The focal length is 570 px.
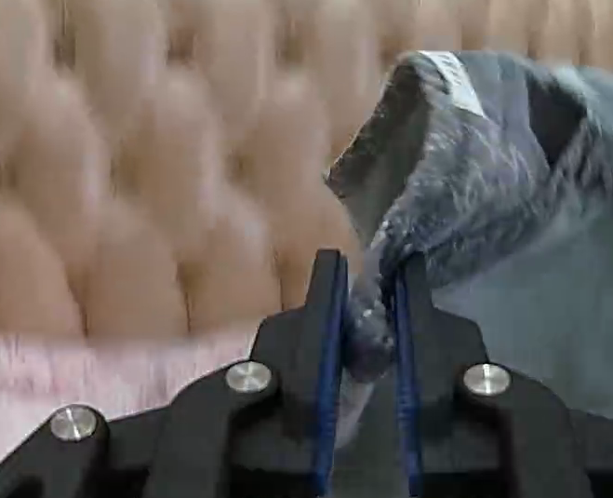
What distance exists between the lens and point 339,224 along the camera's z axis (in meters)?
0.752

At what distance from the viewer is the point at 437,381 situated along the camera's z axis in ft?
0.297

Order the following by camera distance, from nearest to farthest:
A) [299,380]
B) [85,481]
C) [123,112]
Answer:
1. [85,481]
2. [299,380]
3. [123,112]

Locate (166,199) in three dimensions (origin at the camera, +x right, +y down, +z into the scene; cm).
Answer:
(-16.1, -5.3, 64.6)

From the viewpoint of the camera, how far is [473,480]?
0.249ft

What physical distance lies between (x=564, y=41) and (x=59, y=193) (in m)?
0.769

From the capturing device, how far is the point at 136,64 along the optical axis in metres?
0.580

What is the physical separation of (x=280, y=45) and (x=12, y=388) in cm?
48.7

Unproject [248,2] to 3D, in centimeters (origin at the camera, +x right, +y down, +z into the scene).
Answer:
(-7.0, -27.6, 60.6)

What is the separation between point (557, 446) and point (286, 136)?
2.064 ft

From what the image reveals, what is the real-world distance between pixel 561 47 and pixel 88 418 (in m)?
0.911

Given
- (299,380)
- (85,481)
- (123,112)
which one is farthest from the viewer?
(123,112)

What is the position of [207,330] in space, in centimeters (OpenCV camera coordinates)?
(-12.8, 10.8, 73.3)

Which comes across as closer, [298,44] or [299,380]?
[299,380]

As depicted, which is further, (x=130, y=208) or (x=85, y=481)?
(x=130, y=208)

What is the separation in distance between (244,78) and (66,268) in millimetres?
304

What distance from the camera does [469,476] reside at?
7.6 cm

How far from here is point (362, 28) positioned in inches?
26.06

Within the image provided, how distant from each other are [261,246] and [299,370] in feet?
2.064

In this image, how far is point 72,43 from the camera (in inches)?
21.60

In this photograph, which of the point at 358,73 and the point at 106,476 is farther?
the point at 358,73

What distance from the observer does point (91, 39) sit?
0.553 metres

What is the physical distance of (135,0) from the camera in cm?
56.0
